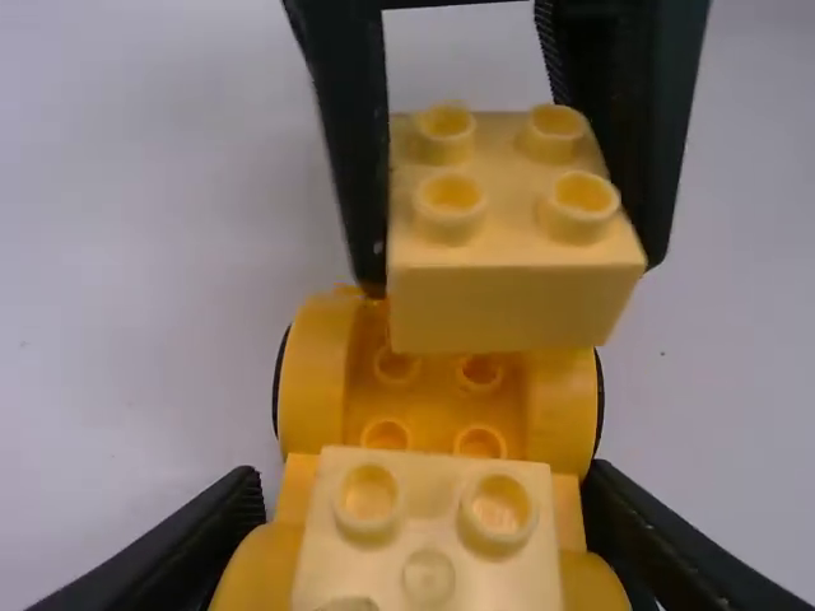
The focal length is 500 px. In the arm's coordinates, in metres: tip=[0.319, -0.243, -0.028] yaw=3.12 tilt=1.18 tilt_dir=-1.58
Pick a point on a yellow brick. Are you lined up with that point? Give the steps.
Yellow brick: pixel (427, 560)
Spot straight below the gripper: (421, 490)
Gap right in the image ~ 0.001 m
Gap up in the image ~ -0.020 m
Image right, in the arm's axes = (cos(yaw), sin(yaw)) = (cos(3.12), sin(3.12)) = (-1.000, 0.022)
Image up, in the arm's axes = (-sin(yaw), cos(yaw)) = (-0.022, -1.000)
Move = gap right * image right + gap up * image up = 0.001 * (-1.000, 0.022) + (-0.020) * (-0.022, -1.000) = (-0.001, 0.020) m
Target = tip + move = (0.319, -0.243) + (-0.001, 0.020) = (0.318, -0.223) m
Length of the move = sqrt((-0.001)**2 + 0.020**2) = 0.02002 m
Lined up (within 0.02 m)? 0.02002 >= 0.02, so no
